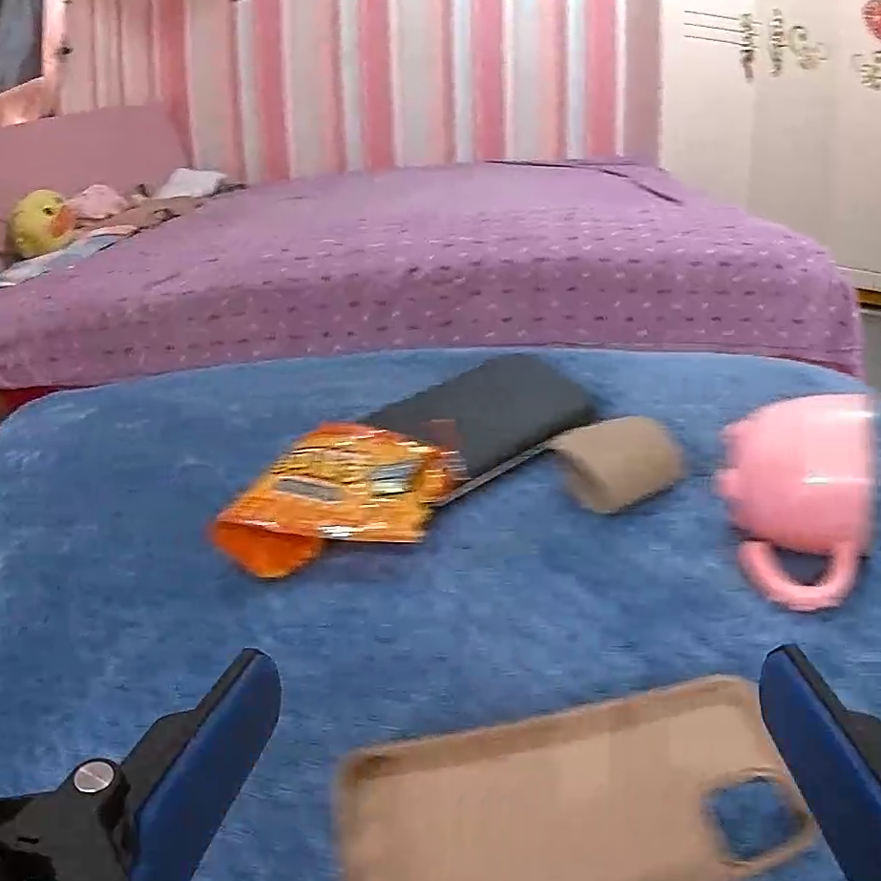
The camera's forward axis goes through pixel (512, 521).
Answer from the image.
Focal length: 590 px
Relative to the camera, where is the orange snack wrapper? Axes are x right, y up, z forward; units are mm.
(-81, -6, 258)
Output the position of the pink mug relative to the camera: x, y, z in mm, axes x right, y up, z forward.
(123, 2, 232)
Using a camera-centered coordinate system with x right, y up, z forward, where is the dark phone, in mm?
(-15, 37, 323)
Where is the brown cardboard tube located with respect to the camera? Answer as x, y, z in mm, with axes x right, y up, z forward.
(52, 13, 286)
